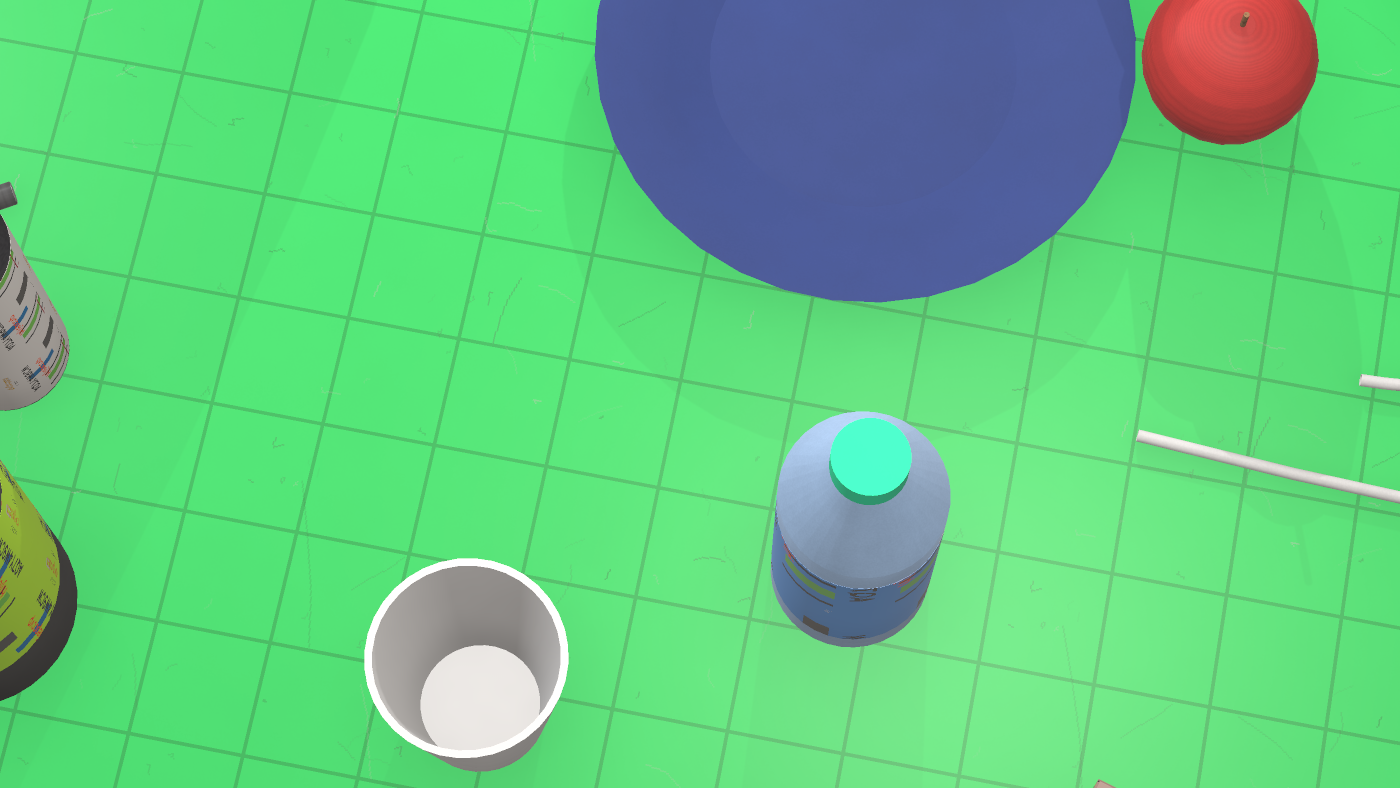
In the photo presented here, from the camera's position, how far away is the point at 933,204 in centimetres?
140.2

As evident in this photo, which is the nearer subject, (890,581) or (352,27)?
(890,581)

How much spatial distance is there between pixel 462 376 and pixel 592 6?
18.0 centimetres

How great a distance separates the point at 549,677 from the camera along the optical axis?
4.263ft

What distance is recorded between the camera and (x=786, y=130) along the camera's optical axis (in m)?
1.414

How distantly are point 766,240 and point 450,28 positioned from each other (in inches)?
6.86

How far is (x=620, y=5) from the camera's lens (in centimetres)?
141.4

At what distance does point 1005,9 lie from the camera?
1.431m

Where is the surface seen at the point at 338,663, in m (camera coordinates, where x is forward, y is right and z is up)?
(1.347, -0.150, -0.112)

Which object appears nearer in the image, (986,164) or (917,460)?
(917,460)

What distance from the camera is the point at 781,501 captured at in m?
1.245

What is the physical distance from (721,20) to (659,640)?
27.9 centimetres

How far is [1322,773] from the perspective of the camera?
52.52 inches

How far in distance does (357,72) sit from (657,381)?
0.637ft

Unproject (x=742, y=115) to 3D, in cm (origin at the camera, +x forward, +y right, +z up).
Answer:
(141.6, 1.9, 12.1)

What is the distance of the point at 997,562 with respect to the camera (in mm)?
1360
